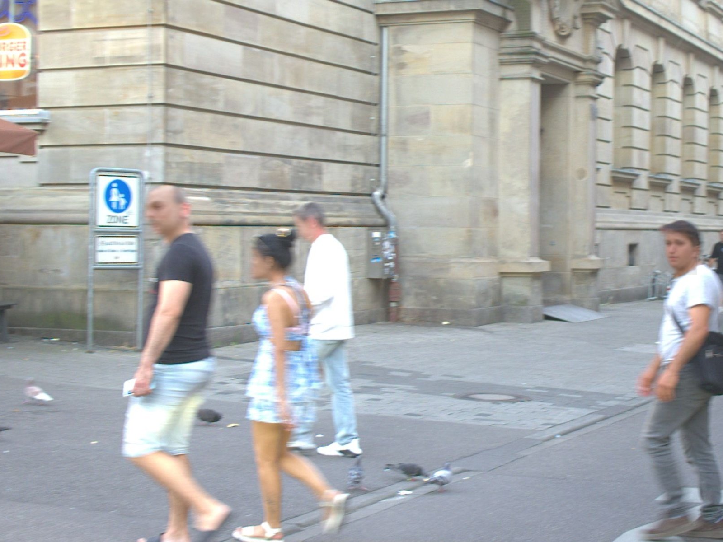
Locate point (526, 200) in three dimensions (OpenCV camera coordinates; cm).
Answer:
(260, -110, 2437)

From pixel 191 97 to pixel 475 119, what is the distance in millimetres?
6215

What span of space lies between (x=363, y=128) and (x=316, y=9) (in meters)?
2.25

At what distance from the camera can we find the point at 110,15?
18563 millimetres

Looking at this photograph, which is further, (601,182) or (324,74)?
(601,182)

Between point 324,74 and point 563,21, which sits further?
point 563,21

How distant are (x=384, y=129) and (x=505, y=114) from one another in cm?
196

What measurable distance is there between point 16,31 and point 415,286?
7144mm

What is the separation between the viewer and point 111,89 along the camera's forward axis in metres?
18.6

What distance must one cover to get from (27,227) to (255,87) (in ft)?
11.2

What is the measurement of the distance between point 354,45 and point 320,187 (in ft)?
7.71

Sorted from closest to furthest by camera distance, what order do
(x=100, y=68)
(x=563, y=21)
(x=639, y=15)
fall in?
(x=100, y=68), (x=563, y=21), (x=639, y=15)

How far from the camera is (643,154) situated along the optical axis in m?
34.8

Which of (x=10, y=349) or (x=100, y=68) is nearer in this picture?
(x=10, y=349)

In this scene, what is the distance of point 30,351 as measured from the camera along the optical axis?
17035 millimetres

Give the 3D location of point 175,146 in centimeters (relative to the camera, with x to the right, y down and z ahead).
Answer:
(-219, -147, 1828)

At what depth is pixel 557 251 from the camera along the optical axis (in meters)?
27.4

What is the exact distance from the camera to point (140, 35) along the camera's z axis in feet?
60.2

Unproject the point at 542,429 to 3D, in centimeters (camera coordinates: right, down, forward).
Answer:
(153, 133, 1306)

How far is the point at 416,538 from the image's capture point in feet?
26.9

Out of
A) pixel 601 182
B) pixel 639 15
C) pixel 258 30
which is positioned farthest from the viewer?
pixel 639 15

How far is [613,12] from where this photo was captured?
27.0 metres

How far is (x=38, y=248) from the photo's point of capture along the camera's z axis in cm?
1873
